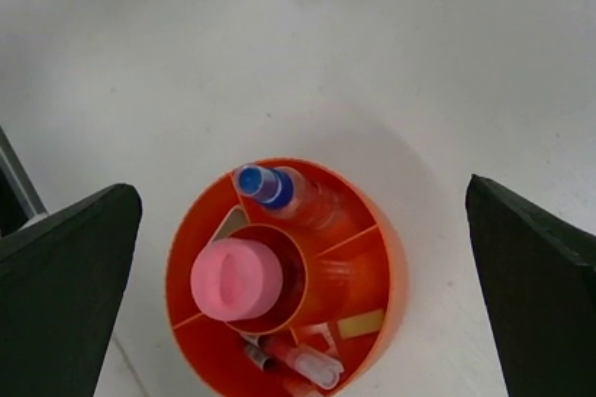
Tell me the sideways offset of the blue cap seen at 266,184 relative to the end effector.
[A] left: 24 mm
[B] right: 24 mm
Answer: A
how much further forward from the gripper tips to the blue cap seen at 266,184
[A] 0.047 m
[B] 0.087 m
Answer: B
